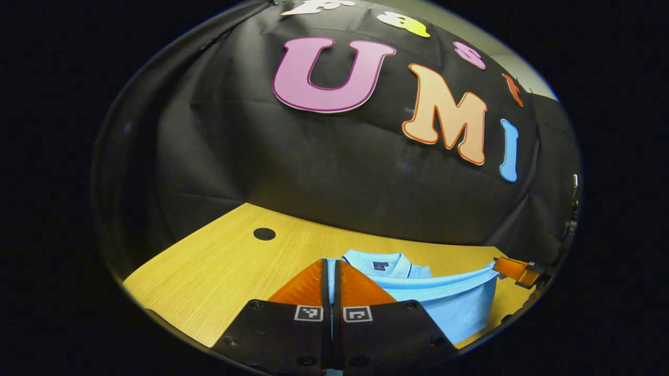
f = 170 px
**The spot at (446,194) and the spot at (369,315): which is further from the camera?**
The spot at (446,194)

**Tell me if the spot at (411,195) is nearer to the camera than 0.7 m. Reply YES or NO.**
YES

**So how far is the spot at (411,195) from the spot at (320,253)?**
0.286 m

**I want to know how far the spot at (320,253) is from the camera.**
0.339 m

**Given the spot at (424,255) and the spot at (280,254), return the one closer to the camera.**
The spot at (280,254)

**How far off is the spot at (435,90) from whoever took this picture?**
0.323 m

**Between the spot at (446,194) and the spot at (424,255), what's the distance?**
0.208 m

